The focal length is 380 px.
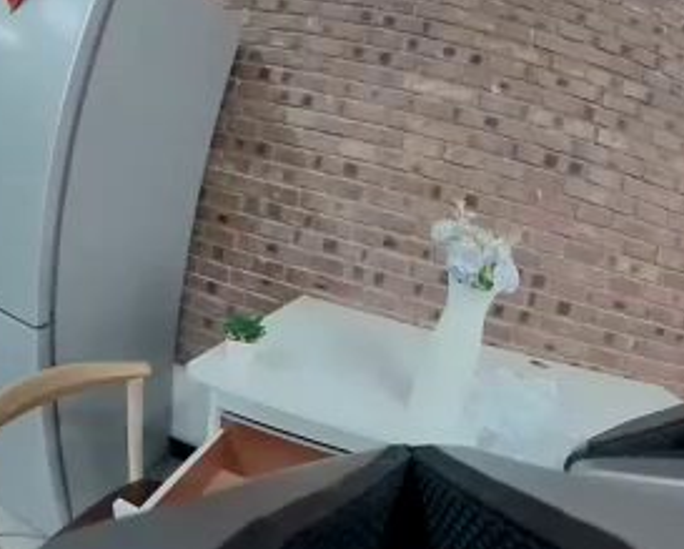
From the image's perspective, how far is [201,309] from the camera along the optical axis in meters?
1.29

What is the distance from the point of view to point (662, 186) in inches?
35.18

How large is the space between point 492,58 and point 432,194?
1.488 ft

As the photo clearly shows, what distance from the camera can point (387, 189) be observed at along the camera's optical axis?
1.09 metres

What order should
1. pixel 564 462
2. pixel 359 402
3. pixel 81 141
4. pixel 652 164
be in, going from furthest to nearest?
pixel 652 164
pixel 81 141
pixel 359 402
pixel 564 462

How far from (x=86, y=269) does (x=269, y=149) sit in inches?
24.62

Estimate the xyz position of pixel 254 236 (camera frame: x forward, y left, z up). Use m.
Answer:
(1.207, 0.280, 0.118)

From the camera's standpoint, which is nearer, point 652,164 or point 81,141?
point 81,141

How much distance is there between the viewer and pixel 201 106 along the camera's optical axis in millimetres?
1025

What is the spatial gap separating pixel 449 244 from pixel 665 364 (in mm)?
1017

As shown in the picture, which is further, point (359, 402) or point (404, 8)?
point (404, 8)

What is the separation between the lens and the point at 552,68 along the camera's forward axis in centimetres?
92.8

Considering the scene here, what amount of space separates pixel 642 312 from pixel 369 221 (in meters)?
0.91

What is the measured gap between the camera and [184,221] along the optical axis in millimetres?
1131

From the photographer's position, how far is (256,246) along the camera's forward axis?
1.21 m

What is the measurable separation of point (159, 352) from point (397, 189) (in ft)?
2.95

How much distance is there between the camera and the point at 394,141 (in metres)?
1.07

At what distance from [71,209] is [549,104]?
1242 mm

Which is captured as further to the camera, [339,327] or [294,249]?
[294,249]

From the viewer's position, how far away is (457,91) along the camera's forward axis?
3.297ft

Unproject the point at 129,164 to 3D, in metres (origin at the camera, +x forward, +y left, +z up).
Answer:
(0.836, 0.504, 0.252)

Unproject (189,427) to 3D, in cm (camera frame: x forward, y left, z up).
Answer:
(133.3, 57.1, -55.7)

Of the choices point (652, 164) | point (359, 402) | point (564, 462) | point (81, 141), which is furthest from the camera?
point (652, 164)
